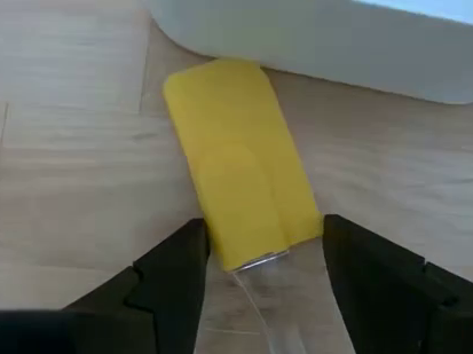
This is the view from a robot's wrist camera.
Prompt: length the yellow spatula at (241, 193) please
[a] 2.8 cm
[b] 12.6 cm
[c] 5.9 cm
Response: c

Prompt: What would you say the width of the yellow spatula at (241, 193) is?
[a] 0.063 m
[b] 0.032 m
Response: b

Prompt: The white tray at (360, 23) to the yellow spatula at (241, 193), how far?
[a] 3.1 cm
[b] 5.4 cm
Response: b

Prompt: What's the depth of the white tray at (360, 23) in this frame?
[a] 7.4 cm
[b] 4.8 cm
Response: a

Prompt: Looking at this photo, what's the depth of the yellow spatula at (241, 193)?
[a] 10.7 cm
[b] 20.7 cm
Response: a

